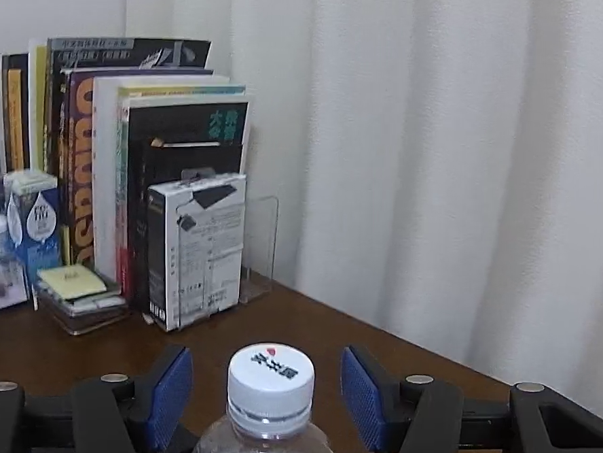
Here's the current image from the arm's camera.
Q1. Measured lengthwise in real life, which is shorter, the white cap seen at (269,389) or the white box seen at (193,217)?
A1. the white cap

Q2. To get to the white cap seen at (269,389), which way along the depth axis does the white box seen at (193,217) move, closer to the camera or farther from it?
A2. closer

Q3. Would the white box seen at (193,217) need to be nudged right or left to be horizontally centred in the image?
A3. right

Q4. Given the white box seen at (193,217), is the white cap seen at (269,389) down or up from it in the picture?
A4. down

